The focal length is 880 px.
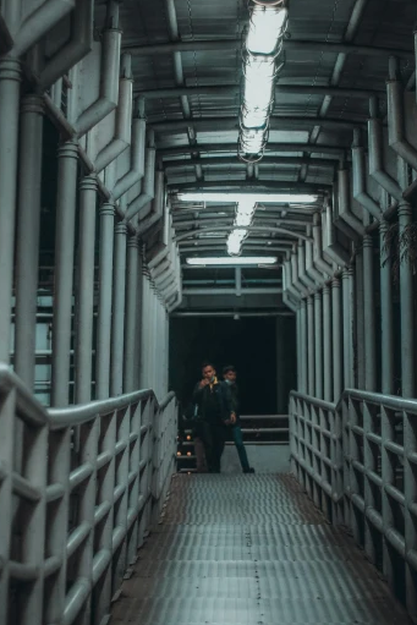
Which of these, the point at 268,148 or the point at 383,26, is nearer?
the point at 383,26

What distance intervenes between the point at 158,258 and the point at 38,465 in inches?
364

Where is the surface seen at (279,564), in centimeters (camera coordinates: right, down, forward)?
(51, 183, 638)

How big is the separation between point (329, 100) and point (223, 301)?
1083 cm

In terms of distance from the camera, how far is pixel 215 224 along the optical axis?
1510cm

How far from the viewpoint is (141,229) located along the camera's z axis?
10140 millimetres

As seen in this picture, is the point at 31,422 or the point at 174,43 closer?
the point at 31,422

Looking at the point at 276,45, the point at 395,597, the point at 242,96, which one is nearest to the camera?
the point at 395,597

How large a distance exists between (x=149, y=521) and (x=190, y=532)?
1.30 ft

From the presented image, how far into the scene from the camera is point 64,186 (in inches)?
243

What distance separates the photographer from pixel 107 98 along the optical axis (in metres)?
6.33

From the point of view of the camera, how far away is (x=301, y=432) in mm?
12605

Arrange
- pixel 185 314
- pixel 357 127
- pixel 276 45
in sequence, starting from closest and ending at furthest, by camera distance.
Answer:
pixel 276 45, pixel 357 127, pixel 185 314

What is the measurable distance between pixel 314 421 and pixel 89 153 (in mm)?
5025

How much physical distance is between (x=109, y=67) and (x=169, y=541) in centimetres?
403

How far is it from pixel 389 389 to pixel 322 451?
4.32 feet

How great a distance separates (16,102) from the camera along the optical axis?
4605 millimetres

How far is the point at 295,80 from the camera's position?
8636 millimetres

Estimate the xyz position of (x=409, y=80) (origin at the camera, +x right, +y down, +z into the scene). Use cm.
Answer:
(178, -206, 790)

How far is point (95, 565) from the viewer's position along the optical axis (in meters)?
4.56

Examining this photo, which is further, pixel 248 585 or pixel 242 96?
pixel 242 96

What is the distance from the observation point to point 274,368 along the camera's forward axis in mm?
22245

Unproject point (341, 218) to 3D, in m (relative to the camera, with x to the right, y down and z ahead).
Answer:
(1.67, -1.18, 11.15)
